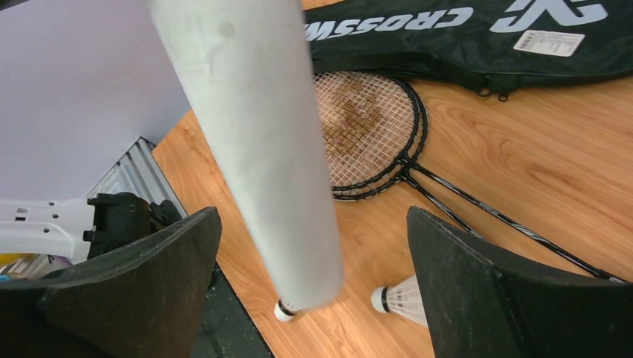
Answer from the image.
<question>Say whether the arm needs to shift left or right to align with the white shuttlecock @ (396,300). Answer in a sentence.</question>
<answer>Relative to the gripper, the white shuttlecock @ (396,300) is on the right.</answer>
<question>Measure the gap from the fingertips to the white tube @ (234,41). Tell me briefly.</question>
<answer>The white tube @ (234,41) sits 86 mm from the gripper's fingertips.</answer>
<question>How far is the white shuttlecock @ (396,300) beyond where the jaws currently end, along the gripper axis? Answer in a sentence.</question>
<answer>The forward distance from the fingertips along the gripper's axis to the white shuttlecock @ (396,300) is 28 mm.</answer>
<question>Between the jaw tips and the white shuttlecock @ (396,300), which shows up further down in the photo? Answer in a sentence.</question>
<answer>In the photo, the white shuttlecock @ (396,300) appears further down.</answer>
